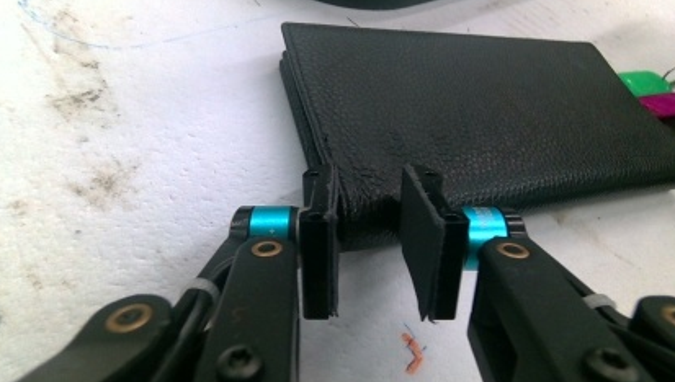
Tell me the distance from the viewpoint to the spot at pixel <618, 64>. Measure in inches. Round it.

about 10 inches

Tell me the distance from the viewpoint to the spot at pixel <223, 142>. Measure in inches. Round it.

about 5 inches

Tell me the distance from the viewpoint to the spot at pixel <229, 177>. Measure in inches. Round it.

about 5 inches

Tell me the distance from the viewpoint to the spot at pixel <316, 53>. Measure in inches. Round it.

about 5 inches

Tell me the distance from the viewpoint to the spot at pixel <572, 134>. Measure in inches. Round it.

about 6 inches

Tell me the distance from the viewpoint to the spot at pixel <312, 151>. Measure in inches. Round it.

about 5 inches

